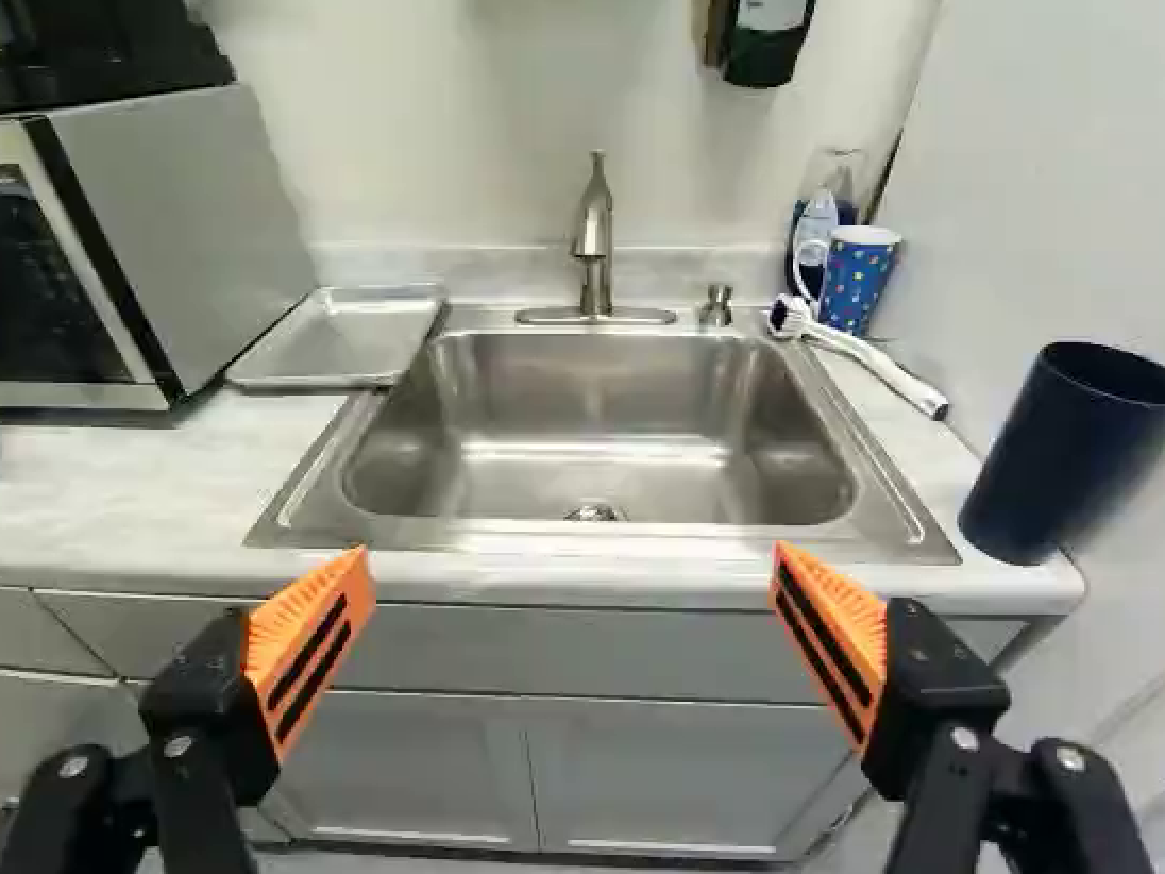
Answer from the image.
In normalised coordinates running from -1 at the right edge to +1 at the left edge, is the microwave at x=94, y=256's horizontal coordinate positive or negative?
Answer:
positive
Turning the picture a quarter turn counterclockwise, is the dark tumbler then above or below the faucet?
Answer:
above
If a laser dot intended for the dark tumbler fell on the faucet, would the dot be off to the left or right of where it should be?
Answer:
left
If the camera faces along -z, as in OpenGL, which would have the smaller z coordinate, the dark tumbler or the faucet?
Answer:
the faucet
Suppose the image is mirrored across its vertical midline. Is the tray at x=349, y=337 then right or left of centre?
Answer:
right
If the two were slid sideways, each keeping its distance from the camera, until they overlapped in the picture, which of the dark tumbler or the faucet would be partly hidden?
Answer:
the faucet
